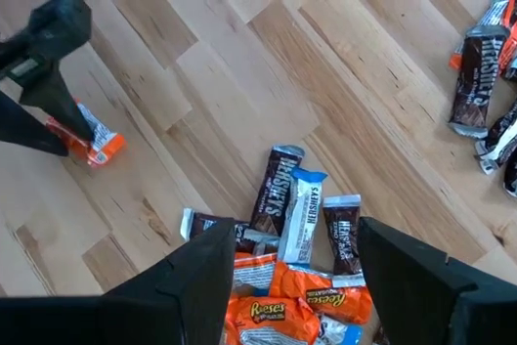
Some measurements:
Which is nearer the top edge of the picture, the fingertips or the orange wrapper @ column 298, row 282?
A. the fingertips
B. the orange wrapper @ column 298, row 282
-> A
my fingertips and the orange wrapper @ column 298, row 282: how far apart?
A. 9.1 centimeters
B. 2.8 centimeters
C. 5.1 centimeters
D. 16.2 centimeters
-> D
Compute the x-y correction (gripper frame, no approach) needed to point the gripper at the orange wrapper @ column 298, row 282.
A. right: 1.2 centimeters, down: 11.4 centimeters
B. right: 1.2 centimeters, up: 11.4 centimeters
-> A
